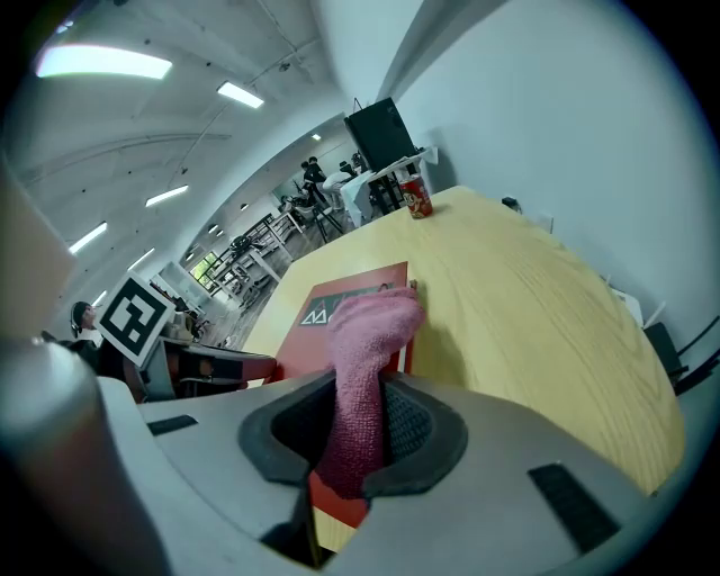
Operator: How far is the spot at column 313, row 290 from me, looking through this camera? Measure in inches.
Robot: Approximately 11 in.
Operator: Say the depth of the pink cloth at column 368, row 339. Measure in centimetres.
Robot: Maybe 10 cm.
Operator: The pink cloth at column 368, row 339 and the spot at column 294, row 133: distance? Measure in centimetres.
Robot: About 490 cm.
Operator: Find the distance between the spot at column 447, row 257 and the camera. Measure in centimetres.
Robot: The depth is 23 cm.
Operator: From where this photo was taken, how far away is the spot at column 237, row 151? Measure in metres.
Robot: The depth is 2.97 m.
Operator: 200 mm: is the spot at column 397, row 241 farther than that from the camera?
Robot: Yes.
